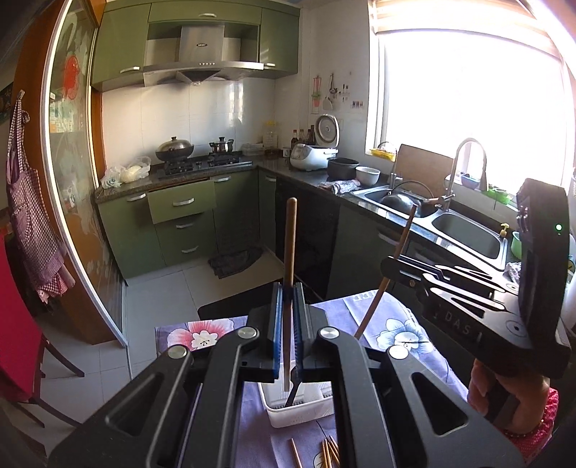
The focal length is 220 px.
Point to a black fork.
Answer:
(293, 387)

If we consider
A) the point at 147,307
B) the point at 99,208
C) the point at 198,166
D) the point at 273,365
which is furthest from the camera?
the point at 198,166

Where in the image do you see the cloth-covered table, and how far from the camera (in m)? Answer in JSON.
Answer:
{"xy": [392, 324], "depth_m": 0.465}

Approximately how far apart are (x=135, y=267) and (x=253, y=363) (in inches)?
71.97

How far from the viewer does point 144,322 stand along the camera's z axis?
1.196 m

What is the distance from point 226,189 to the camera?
5.232 ft

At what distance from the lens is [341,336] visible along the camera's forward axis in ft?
0.248

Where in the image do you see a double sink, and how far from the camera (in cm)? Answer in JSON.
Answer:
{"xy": [464, 230], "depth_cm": 84.8}

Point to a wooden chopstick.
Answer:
[290,245]

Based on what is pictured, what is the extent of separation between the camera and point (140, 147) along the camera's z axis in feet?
4.961

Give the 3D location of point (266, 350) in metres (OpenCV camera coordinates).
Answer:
(-0.007, 0.042, 0.074)

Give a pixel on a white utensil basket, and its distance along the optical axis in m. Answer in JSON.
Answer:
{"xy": [299, 409], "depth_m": 0.196}

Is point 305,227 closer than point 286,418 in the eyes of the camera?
No

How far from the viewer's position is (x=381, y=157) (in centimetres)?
134.7

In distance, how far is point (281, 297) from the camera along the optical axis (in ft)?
0.366

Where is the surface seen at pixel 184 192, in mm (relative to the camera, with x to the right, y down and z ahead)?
(-673, -291, 1343)

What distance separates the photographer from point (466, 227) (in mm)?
841

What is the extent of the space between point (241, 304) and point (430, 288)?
57.15 inches

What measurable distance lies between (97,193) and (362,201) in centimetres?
167.8

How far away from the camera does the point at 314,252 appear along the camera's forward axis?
4.385 feet

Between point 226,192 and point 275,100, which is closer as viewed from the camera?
point 226,192

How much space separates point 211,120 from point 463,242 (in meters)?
2.156
